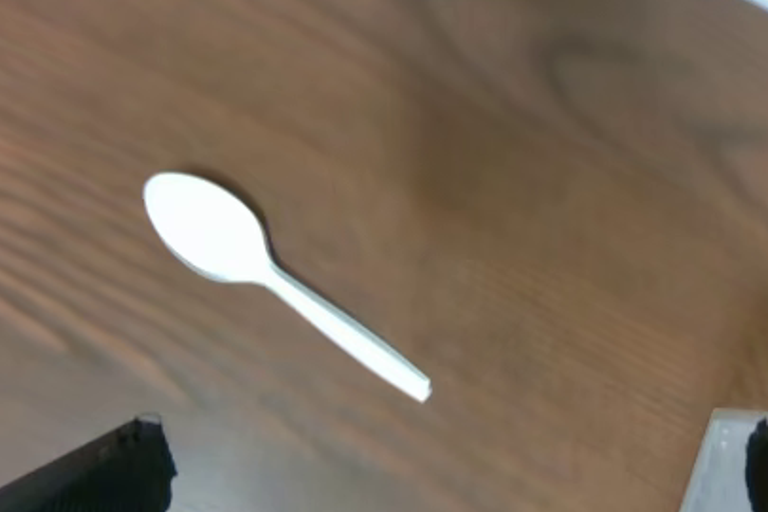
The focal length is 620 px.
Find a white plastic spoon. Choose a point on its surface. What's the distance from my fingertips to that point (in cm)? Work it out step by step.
Where the fingertips would meet: at (445, 456), depth: about 9.5 cm
White plastic spoon: at (209, 228), depth: about 31.0 cm
Forward = object depth - fingertip depth = 31.0 - 9.5 = 21.5 cm
Right of the fingertips: about -12.1 cm
Down from the fingertips: about -3.9 cm
Total distance = sqrt(forward^2 + right^2 + down^2) = sqrt(21.5^2 + (-12.1)^2 + (-3.9)^2) = 25.0 cm
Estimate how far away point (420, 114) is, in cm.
34.2
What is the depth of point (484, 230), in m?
0.338
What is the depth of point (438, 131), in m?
0.342
